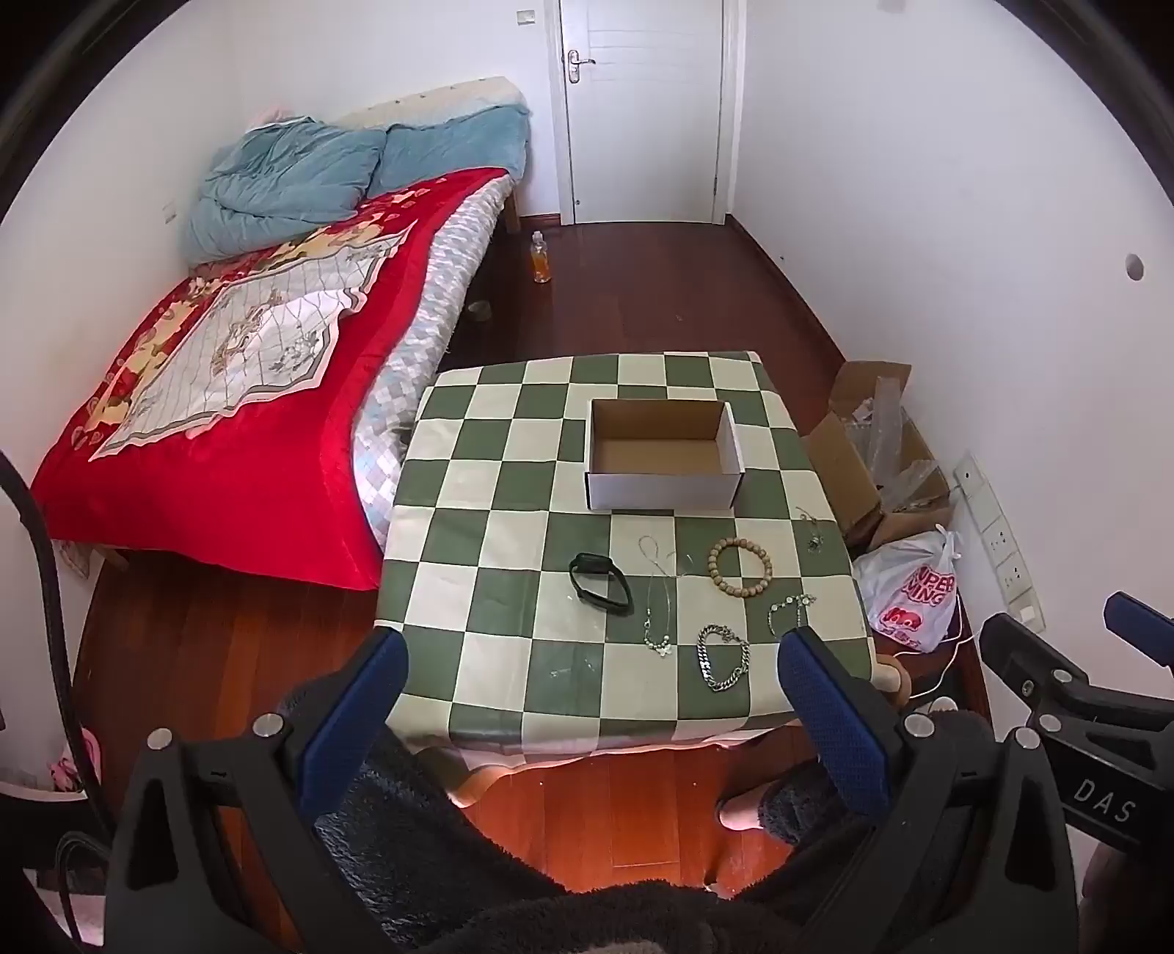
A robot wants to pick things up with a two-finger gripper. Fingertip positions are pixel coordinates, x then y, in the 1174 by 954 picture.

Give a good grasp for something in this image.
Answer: [[569, 610], [636, 570]]

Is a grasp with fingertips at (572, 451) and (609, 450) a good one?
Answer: Yes

